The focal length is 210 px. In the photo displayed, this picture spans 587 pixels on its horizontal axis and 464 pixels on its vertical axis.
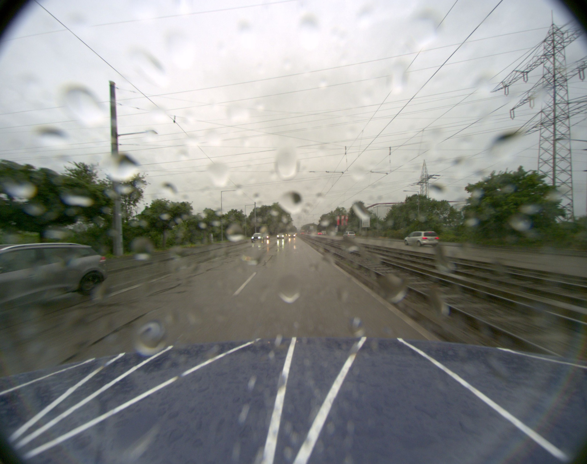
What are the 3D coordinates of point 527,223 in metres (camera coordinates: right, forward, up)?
(22.42, 19.83, 1.01)

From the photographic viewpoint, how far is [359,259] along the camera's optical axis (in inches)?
513

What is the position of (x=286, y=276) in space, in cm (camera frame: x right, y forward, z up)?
(-31, 761, -156)

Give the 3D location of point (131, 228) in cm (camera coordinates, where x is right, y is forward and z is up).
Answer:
(-1303, 1640, 50)

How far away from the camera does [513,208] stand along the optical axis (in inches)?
741

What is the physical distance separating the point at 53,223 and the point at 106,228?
8482 mm

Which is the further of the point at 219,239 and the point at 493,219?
the point at 219,239

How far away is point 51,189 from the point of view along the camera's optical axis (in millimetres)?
8729

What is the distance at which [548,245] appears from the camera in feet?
57.4

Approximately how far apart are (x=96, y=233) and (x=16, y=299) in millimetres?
16648

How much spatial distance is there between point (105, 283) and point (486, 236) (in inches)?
1299

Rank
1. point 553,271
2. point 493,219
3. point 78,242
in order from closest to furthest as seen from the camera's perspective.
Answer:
point 553,271
point 78,242
point 493,219

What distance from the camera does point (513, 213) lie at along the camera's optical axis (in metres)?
18.6

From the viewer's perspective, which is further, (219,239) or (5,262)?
(219,239)

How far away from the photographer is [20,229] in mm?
8901

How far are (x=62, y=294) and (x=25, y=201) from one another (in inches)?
366

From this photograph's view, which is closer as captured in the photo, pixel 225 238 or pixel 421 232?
pixel 421 232

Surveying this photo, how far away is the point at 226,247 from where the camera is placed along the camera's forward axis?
24906mm

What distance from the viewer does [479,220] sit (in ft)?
76.7

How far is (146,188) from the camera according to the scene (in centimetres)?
1784

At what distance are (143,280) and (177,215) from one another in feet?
41.4

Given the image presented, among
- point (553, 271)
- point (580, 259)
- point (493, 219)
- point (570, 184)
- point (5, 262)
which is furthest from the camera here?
point (570, 184)

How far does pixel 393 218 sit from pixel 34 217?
57885 millimetres
